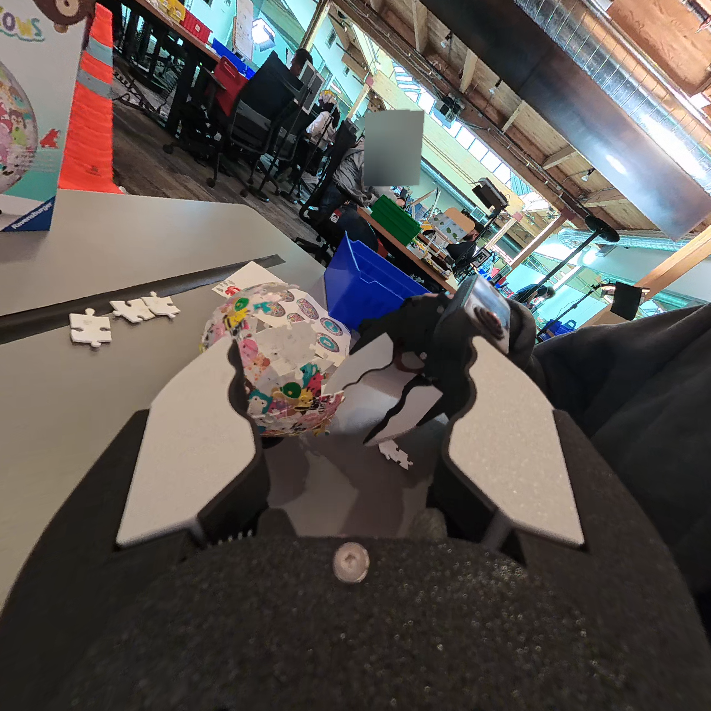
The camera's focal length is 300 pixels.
Give me the depth of pixel (129, 73). 3.37 metres.
Pixel (256, 35) or pixel (630, 499): which one is nearer the camera? Pixel (630, 499).
From the camera, how far is pixel (179, 140)? 2.79 metres.
If you measured straight from pixel (179, 140) to pixel (675, 147) with a ruler, what would you get? 4.58 metres.
I want to know how far pixel (675, 147) is from the camera. 2.73 metres.
Between pixel (1, 104) and pixel (480, 48), which is further from where the shot was taken? Pixel (480, 48).
If I drew a straight line from pixel (129, 73) to pixel (1, 104), how long would it be? 4.93 metres.
